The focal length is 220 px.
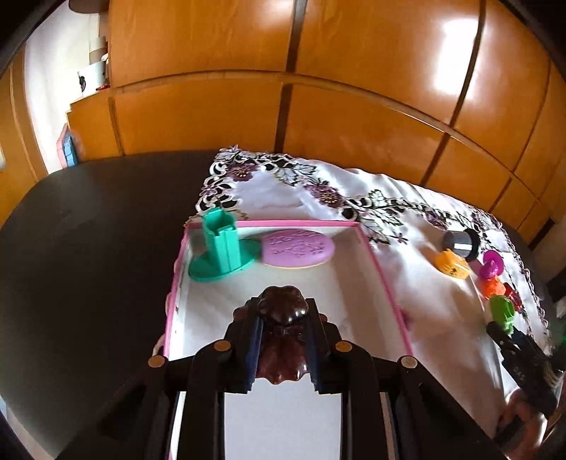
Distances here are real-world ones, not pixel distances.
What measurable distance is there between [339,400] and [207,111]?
0.48 meters

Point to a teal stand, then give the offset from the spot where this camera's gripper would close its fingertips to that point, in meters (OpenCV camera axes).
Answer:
(223, 248), offset (-0.049, -0.034, 0.050)

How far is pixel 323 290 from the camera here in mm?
208

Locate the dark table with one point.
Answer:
(88, 248)

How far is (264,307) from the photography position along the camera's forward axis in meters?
0.10

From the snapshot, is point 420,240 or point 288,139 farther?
point 288,139

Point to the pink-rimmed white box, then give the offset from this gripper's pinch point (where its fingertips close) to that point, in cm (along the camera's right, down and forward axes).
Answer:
(382,284), offset (9.6, 0.0, 5.8)

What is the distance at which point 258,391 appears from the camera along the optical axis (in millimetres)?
142

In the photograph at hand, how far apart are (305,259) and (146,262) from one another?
0.571ft

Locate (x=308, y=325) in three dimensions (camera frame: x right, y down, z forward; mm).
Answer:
(12, 35, 93)

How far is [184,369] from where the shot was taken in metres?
0.07

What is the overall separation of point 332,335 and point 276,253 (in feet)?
0.41

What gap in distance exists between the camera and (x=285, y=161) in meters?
0.36

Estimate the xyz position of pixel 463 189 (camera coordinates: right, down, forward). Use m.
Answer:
(0.546, -0.172, 0.459)

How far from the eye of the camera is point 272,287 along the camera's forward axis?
11.3cm

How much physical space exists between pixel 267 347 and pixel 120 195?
0.34 m

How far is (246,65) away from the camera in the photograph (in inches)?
11.16

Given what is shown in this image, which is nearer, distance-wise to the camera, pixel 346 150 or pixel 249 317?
pixel 249 317

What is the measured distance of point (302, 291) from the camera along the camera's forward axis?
8.05 inches

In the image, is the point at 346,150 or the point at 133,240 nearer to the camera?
the point at 133,240
